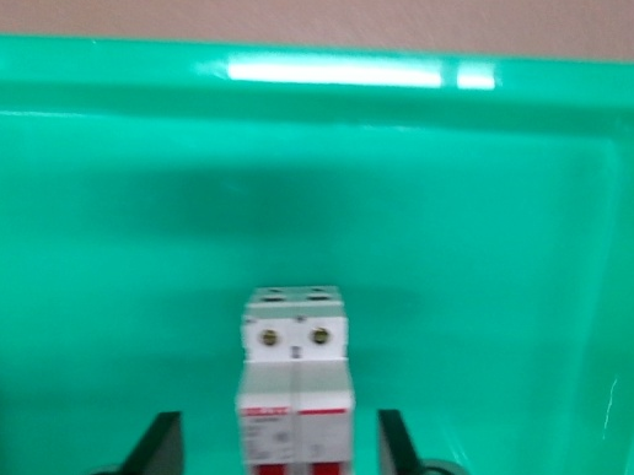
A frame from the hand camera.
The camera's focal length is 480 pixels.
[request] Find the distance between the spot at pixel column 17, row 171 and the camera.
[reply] 19.2 centimeters
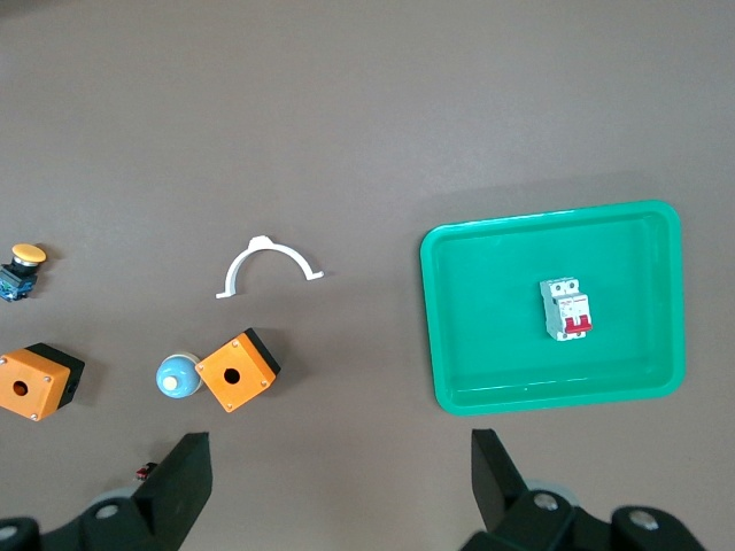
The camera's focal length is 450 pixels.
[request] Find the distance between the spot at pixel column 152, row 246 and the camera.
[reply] 62.7 centimeters
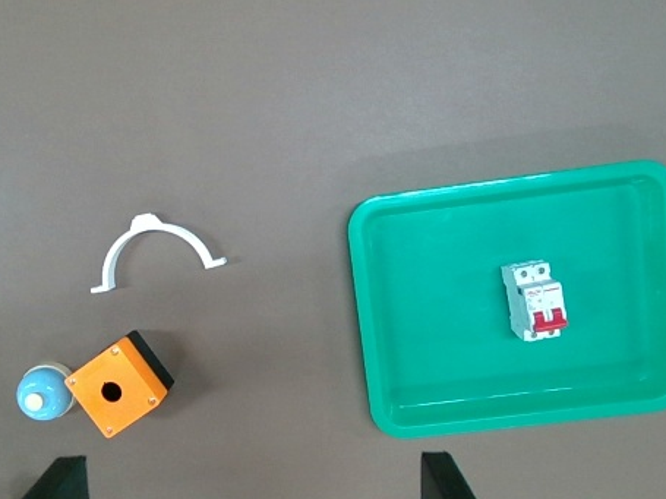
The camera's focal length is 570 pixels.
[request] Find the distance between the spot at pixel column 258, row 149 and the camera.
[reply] 60.1 centimeters
